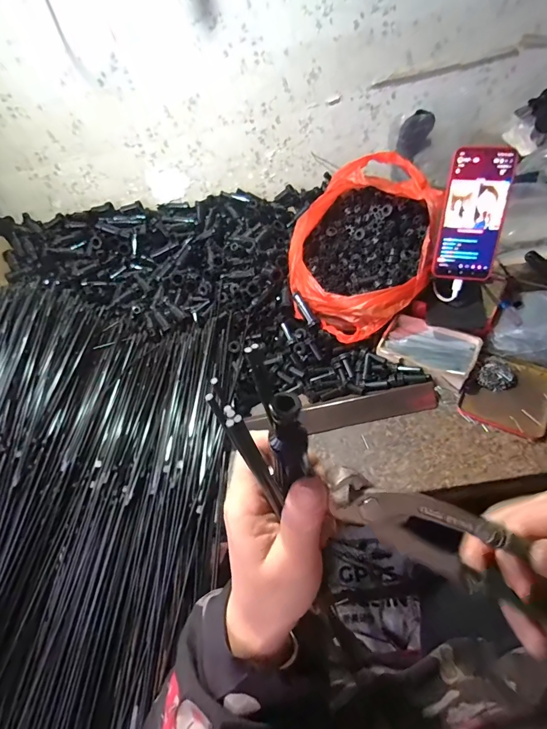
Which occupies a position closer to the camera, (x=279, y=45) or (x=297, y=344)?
(x=297, y=344)

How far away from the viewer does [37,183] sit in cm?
77.6

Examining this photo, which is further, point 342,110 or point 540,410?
point 342,110

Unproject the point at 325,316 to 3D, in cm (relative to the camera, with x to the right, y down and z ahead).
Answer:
(8.3, -7.6, 60.1)

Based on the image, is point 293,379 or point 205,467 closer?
point 205,467

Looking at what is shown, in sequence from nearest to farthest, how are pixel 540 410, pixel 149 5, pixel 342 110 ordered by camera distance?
pixel 540 410, pixel 149 5, pixel 342 110

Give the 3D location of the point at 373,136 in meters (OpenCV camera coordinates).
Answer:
(0.202, -0.462, 0.760)

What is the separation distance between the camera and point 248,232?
0.74m

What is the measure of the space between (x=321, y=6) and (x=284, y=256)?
1.299 ft

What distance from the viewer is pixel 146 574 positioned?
426mm

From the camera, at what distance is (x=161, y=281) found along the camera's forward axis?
72.5 centimetres

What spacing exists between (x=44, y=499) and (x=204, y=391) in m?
0.24

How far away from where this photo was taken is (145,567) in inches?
16.93

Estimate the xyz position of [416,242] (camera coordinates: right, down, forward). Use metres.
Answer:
(0.221, -0.187, 0.579)

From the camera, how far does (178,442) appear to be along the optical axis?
1.650 ft

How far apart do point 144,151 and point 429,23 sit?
0.55m

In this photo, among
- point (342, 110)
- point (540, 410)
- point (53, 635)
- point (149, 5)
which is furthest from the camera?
point (342, 110)

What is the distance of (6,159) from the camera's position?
740 mm

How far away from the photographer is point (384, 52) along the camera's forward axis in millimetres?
662

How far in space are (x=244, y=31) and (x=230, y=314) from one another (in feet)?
1.53

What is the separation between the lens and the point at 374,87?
27.69 inches

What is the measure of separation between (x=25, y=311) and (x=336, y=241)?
49.8 cm

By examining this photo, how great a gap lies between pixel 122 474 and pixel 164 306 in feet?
1.00
